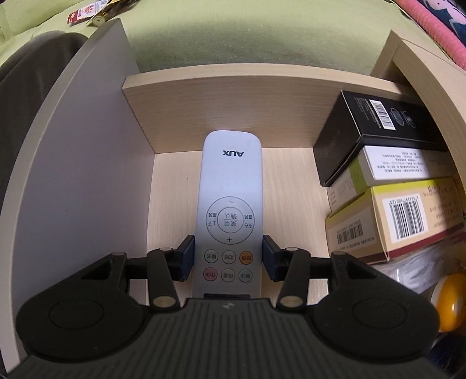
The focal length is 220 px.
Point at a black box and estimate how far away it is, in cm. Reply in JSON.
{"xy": [375, 131], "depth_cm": 10.5}
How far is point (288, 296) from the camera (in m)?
0.06
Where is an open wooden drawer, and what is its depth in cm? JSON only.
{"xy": [174, 181], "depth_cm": 17.8}
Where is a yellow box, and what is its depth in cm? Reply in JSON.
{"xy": [393, 227], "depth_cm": 8.8}
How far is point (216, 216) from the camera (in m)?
0.13
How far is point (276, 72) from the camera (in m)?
0.12
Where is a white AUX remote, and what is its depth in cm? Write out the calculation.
Pixel: (229, 181)
Edge pixels: (196, 213), (262, 215)
Size in pixels = sqrt((262 - 196)**2 + (215 - 213)**2) = 66 px
True size ~ 4.0 cm
Depth = focal length * true size / size in pixels = 220 * 4.0 / 66 = 13.3 cm
